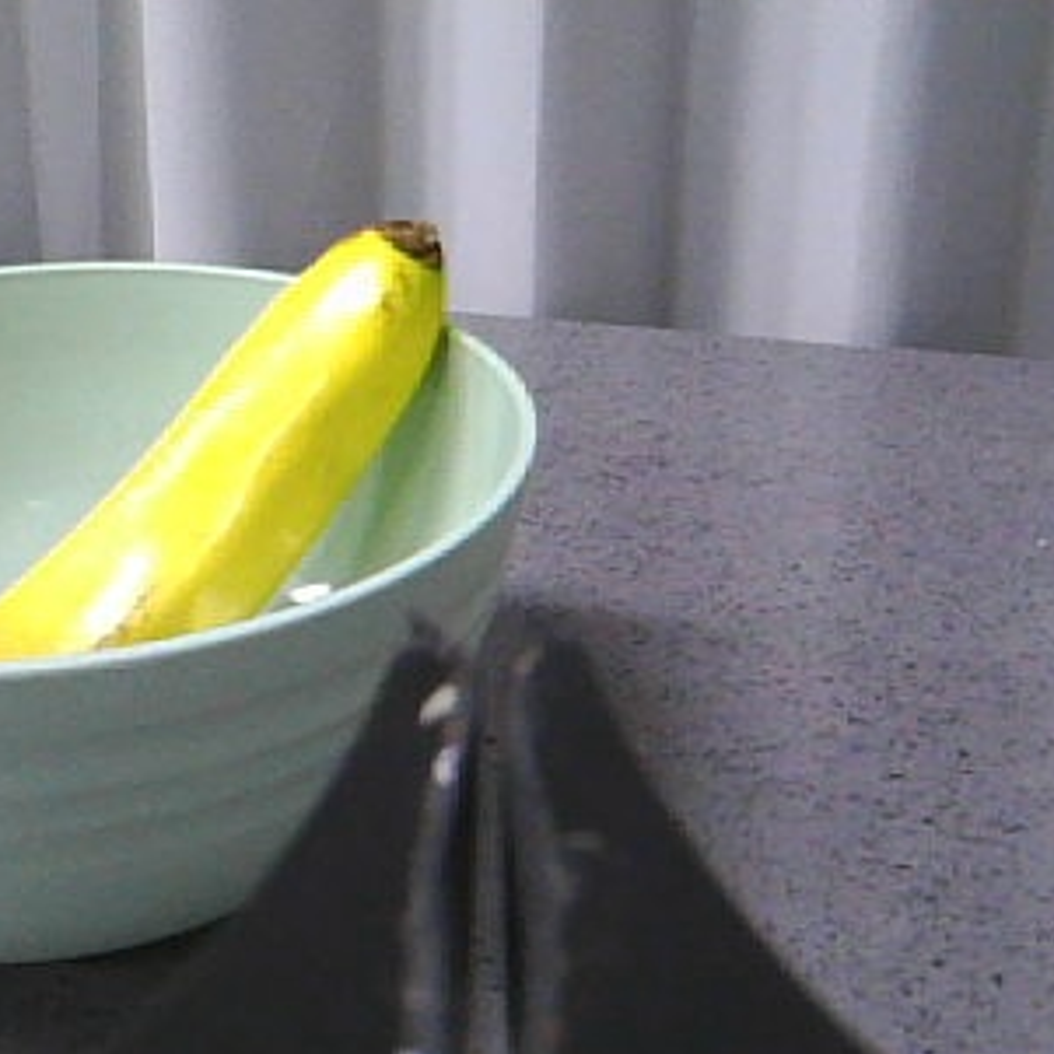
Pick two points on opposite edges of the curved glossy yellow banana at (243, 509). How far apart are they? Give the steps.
True size ≈ 4.0 cm
Endpoints: (166, 432), (295, 561)
Size in the image = √((295 − 166)² + (561 − 432)²) = 182 px
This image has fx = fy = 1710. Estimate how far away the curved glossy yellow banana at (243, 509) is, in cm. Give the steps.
Distance from the camera = focal length × true size ÷ size in the image = 1710 × 4.0 ÷ 182 = 37.6 cm
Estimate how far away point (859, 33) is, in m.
0.651
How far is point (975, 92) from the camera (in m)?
0.657
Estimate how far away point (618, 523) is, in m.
0.519
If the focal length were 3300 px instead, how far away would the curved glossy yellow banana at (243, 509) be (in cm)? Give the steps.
Distance from the camera = focal length × true size ÷ size in the image = 3300 × 4.0 ÷ 182 = 72.5 cm
